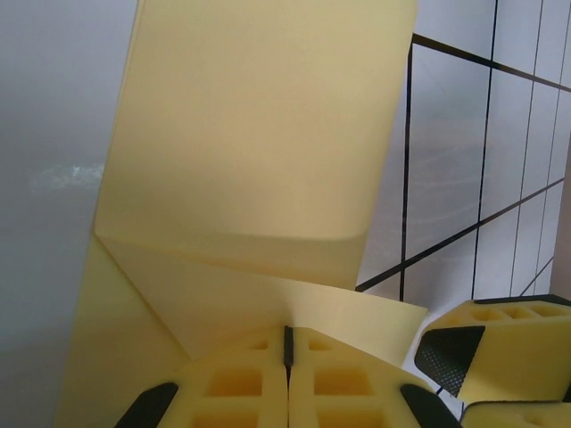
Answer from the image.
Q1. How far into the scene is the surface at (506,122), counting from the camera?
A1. 9.7 in.

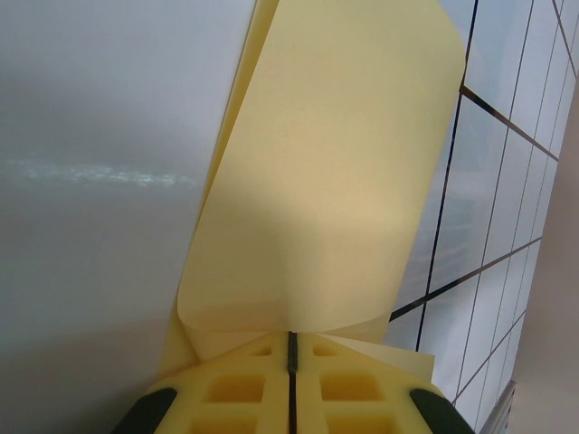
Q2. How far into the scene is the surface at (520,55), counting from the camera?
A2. 8.9 in.

